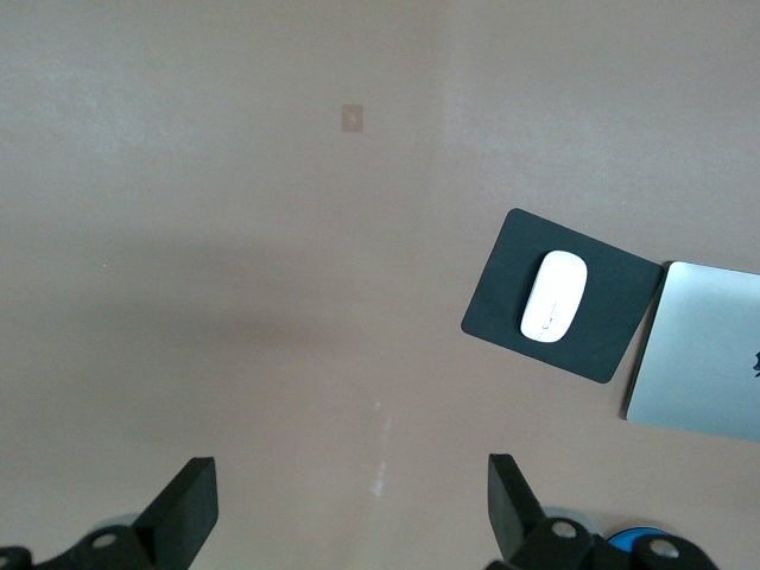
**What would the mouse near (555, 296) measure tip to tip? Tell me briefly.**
Probably 110 millimetres.

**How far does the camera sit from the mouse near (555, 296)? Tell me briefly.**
Estimated at 537 millimetres.

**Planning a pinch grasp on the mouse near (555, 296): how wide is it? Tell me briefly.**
60 millimetres or so.

